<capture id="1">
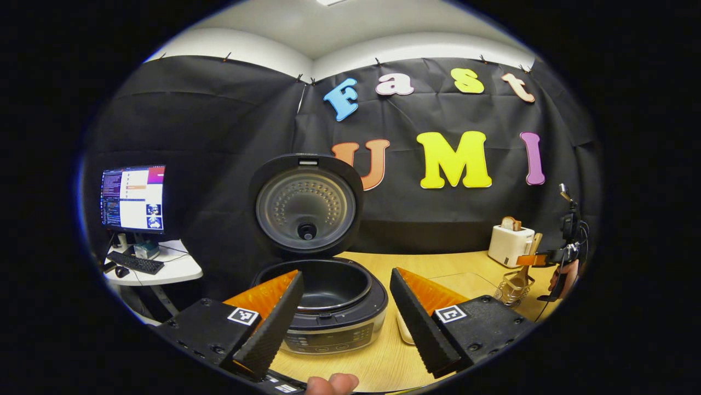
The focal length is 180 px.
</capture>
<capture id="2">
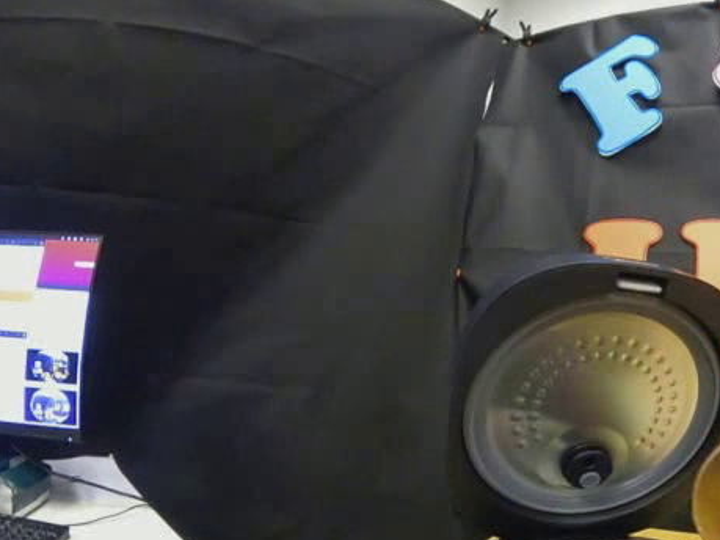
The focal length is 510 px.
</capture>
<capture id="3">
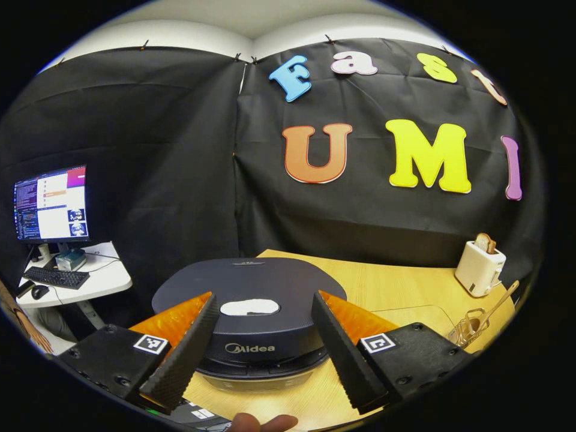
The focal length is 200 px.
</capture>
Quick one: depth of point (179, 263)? 80.0 cm.
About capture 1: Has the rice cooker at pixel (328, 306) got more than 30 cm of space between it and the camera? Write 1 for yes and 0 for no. 0
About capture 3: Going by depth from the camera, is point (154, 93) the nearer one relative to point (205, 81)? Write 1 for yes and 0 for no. 1
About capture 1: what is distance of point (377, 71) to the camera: 76.3 cm.
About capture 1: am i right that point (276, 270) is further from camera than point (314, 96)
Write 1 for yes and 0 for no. 0
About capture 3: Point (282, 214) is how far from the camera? 79.5 cm.
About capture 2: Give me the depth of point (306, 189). 93.7 cm.
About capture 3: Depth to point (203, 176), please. 80.5 cm.
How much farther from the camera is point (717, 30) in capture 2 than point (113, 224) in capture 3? 17.1 cm.
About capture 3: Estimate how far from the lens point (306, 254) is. 79.4 cm.
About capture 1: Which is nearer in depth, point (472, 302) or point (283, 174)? Point (472, 302).
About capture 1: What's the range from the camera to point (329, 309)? 16.9 cm.
